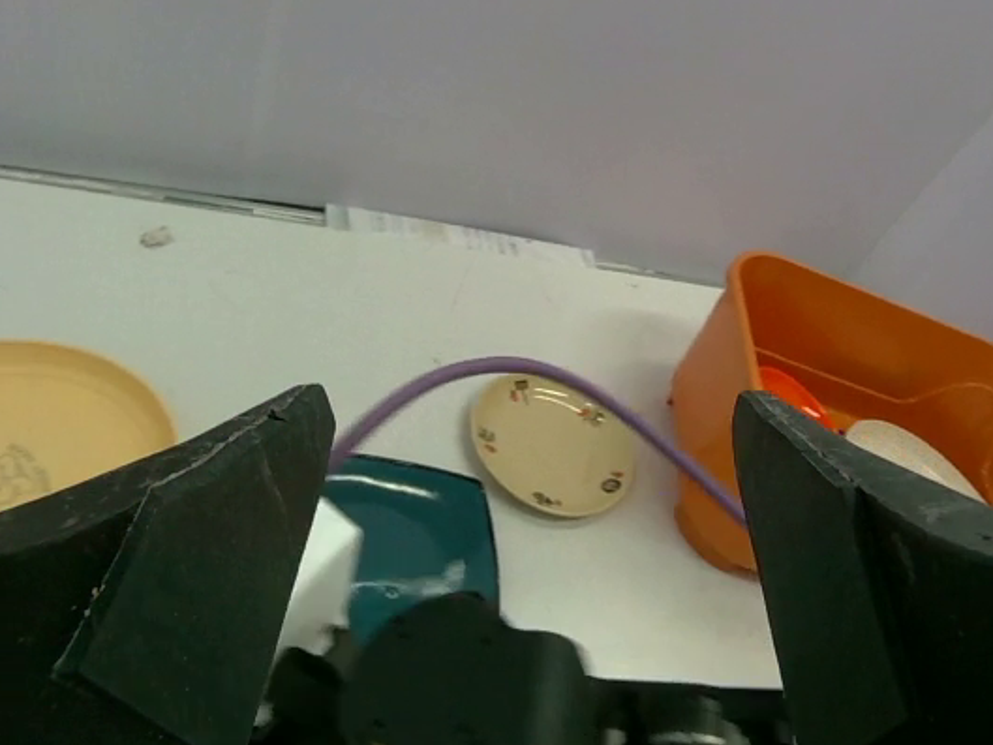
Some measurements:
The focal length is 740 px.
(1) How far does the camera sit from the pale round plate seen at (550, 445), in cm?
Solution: The pale round plate seen at (550, 445) sits about 64.8 cm away.
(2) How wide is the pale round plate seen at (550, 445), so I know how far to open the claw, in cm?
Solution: 15.0 cm, roughly.
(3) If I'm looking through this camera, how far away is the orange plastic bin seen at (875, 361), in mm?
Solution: I'd estimate 784 mm.
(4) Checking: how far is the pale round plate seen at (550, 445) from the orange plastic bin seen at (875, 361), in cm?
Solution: The distance is about 37.8 cm.
